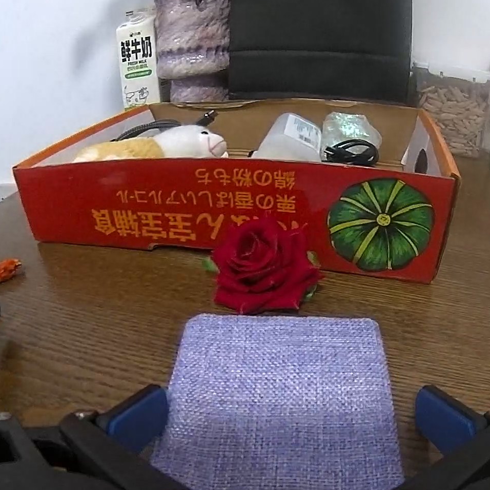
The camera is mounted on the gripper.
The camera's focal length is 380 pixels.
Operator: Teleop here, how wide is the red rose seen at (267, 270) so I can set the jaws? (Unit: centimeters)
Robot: My estimate is 4.8 cm.
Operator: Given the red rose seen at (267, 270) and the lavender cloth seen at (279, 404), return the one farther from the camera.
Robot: The red rose.
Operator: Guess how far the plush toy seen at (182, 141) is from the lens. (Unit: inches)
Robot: That's 11.4 in.
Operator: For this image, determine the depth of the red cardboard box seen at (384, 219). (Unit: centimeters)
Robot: 20.5 cm from the camera.
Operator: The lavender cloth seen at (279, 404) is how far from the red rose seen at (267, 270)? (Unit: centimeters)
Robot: The distance is about 7.0 cm.
